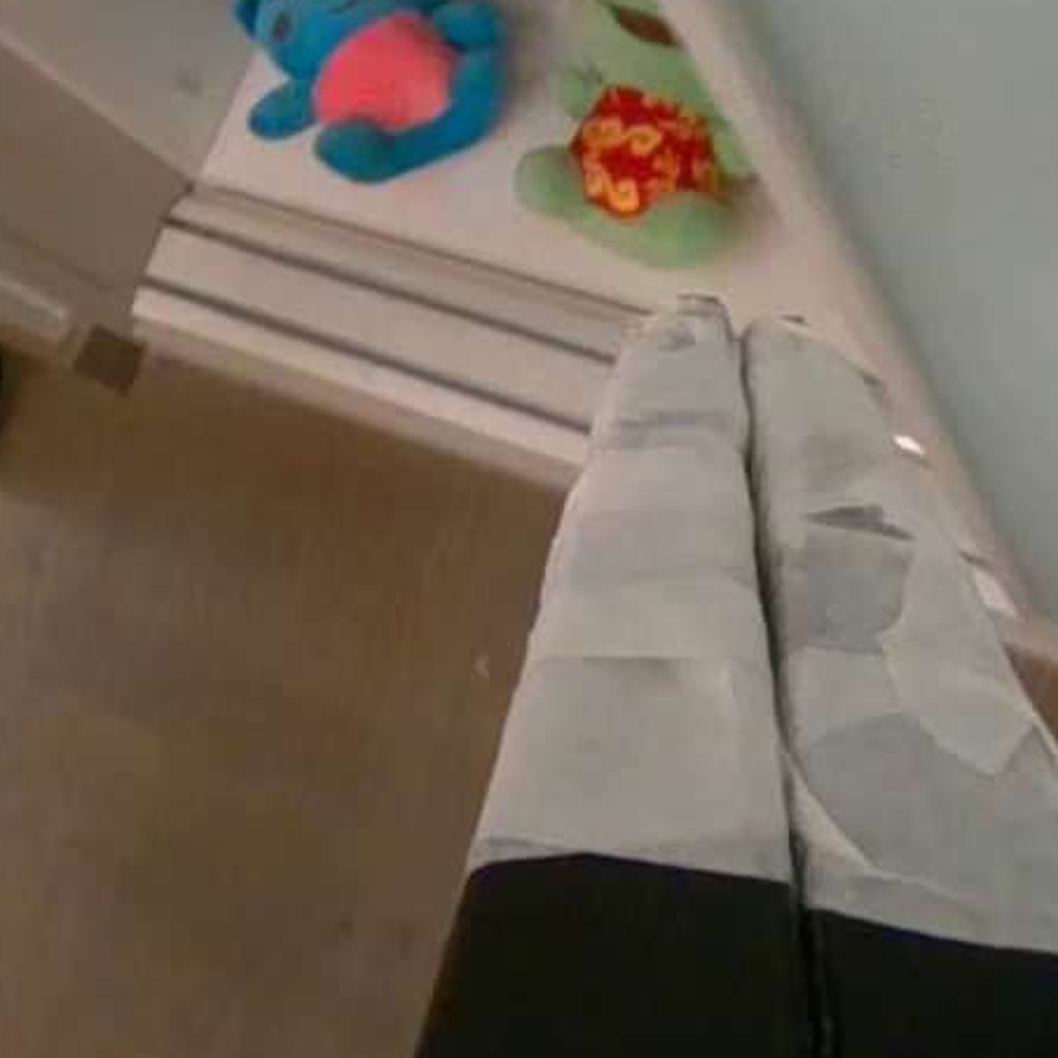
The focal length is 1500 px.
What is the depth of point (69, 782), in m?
0.991
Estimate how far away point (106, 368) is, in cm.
103.9
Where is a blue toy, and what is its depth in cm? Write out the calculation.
Position in the image: (380, 40)
Edge pixels: (282, 68), (498, 17)
Size in pixels = √((498 - 282)² + (68 - 17)²) = 222 px
Physical size ≈ 13.5 cm
Depth = focal length · physical size / size in pixels = 1500 · 13.5 / 222 = 91.2 cm
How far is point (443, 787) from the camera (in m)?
0.901
